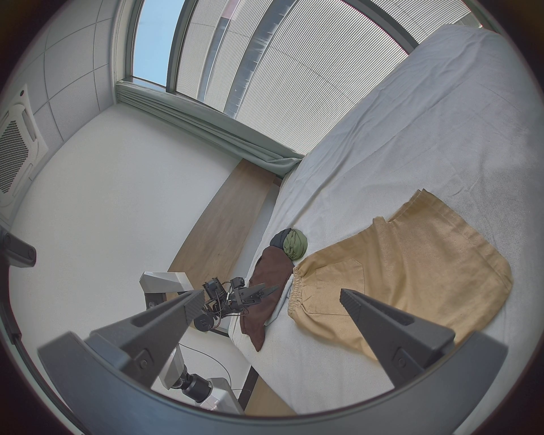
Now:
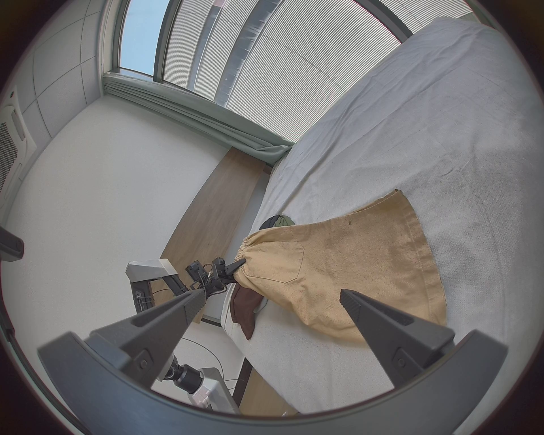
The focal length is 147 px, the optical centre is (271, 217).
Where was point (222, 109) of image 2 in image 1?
[232, 121]
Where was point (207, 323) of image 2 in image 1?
[215, 333]
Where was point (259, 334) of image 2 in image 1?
[268, 345]
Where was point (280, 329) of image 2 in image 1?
[291, 342]
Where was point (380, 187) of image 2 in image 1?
[392, 205]
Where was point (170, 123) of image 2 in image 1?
[182, 133]
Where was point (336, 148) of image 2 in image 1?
[347, 163]
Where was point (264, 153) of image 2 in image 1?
[275, 165]
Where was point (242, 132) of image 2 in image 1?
[253, 144]
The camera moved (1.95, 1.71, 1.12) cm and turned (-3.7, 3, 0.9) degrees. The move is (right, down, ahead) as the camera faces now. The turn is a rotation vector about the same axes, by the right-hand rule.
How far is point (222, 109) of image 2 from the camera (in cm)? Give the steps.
Same point in image 1: (232, 121)
Lens distortion: too large to triangulate
Depth ~ 104.6 cm
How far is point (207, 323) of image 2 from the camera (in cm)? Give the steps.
Same point in image 1: (215, 333)
Lens distortion: too large to triangulate
Depth ~ 76.2 cm
